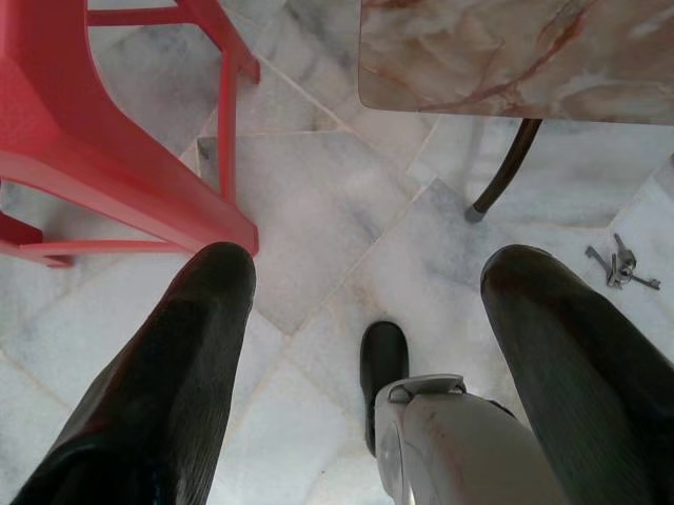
Q1. Depth reading at point <94, 206>, in cm?
A1. 34.2

Q2. Point <94, 206> and the tiled floor seen at <316, 209>: distance, in cm?
A2. 36.3

Q3. please estimate depth for the tiled floor seen at <316, 209>
I need it in cm.
A3. 66.7

Q4. Estimate the true distance between point <48, 184> and point <569, 328>. I need it in cm.
A4. 32.6

Q5. Report the depth value at point <48, 184>. I need it in cm.
A5. 28.7

Q6. What's the camera's distance to point <92, 179>, in cm?
A6. 31.0

Q7. Is point <569, 328> nearer than 20 cm to the camera or not? Reply YES or NO.
A7. YES

